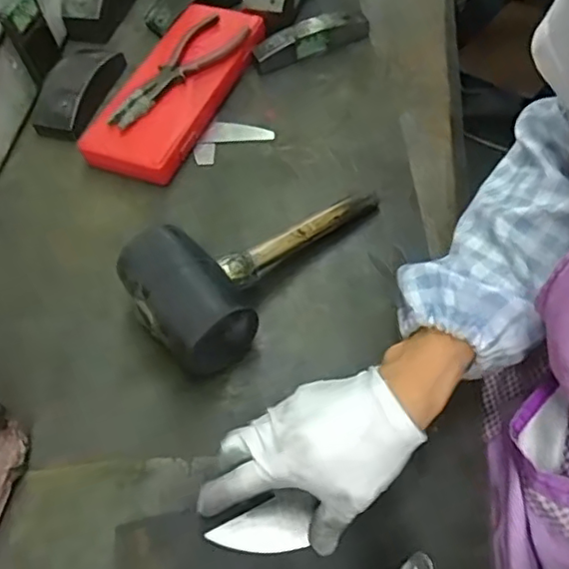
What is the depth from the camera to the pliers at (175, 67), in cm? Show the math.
Edge pixels: (109, 125), (248, 26)
Physical size across the line of sight ≈ 18.1 cm
Size in the image = √((248 − 109)² + (125 − 26)²) = 171 px
Focal length ≈ 600 px
Depth = focal length × physical size / size in the image = 600 × 18.1 / 171 = 63.5 cm
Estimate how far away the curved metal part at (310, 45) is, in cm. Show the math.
Edge pixels: (253, 58), (366, 18)
Physical size across the line of sight ≈ 13.6 cm
Size in the image = √((366 − 253)² + (58 − 18)²) = 120 px
Depth = focal length × physical size / size in the image = 600 × 13.6 / 120 = 68.0 cm
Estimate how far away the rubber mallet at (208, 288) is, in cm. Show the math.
Edge pixels: (352, 196), (193, 375)
Physical size across the line of sight ≈ 19.7 cm
Size in the image = √((352 − 193)² + (375 − 196)²) = 239 px
Depth = focal length × physical size / size in the image = 600 × 19.7 / 239 = 49.5 cm
